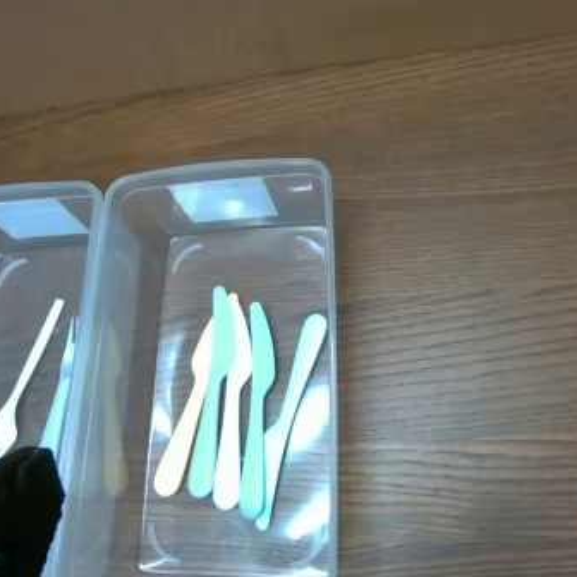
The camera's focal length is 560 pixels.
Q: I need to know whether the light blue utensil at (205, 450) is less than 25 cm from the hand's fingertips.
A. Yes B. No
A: B. No
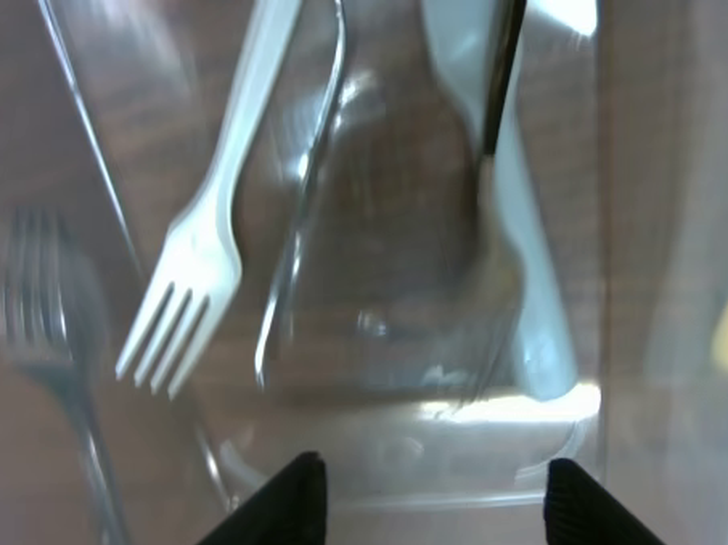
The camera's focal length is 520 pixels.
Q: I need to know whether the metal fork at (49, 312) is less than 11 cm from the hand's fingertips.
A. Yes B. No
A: B. No
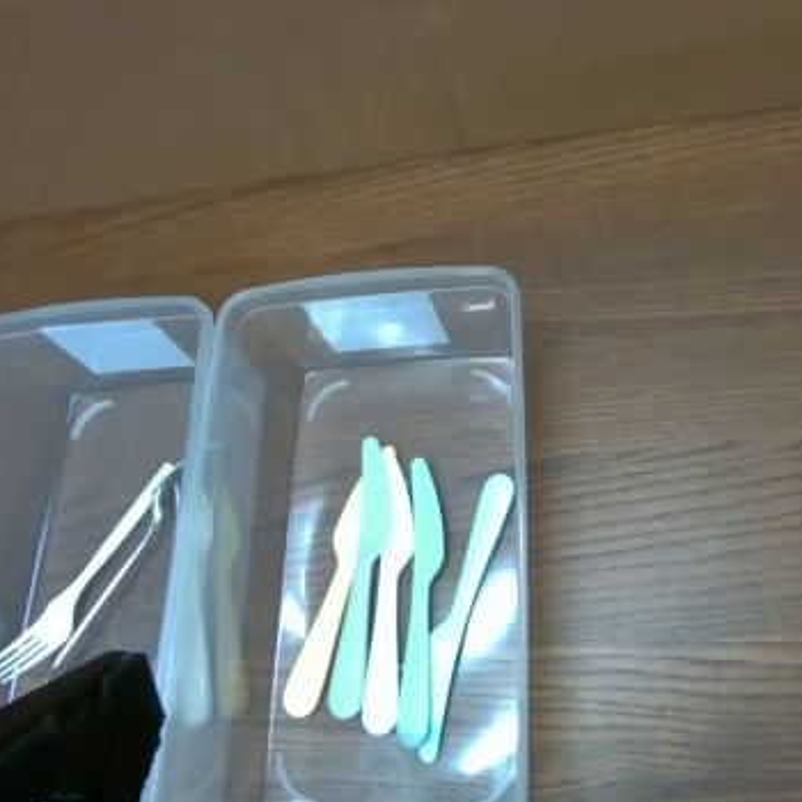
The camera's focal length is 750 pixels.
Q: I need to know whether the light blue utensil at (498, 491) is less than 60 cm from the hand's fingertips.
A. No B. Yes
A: B. Yes
